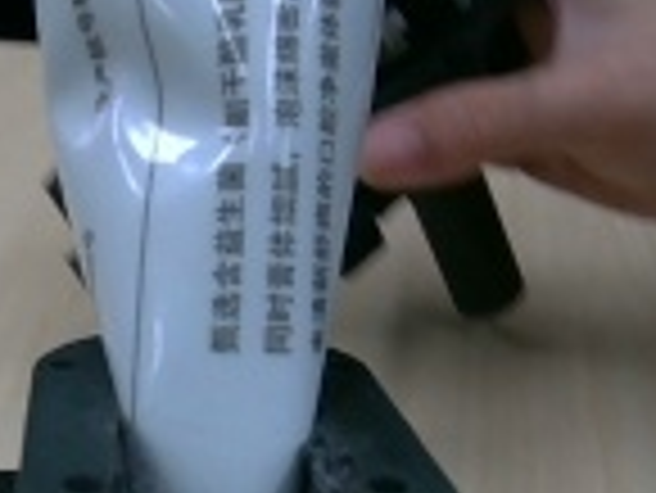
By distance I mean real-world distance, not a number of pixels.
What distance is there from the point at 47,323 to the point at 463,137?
0.162m

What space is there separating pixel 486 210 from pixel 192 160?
0.255 m

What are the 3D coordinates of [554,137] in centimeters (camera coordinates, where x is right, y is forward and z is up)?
(5.4, 26.5, 2.6)

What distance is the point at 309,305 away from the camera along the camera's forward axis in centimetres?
8.5

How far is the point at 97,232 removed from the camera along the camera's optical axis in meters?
0.085

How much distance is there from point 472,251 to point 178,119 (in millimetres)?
260

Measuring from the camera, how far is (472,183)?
1.052ft

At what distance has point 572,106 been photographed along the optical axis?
0.858 ft

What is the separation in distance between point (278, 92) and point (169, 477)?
0.112 feet

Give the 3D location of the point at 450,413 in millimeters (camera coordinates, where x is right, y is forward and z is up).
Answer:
(37, 322, -53)

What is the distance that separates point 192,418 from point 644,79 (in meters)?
0.206

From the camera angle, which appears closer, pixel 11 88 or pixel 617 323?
pixel 617 323

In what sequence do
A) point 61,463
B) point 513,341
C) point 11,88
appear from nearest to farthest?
point 61,463, point 513,341, point 11,88

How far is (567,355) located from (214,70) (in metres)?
0.290

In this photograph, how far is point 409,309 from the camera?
1.198 ft

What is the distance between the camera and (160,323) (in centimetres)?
8.3

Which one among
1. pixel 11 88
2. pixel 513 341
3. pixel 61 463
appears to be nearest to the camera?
pixel 61 463

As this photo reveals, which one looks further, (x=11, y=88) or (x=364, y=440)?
(x=11, y=88)

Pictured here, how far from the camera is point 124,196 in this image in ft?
0.271

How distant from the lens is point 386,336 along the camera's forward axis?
1.151ft

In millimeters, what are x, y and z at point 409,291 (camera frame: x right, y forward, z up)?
(28, 376, -17)

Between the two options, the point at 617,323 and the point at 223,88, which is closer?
the point at 223,88

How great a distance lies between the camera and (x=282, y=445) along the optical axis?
86mm
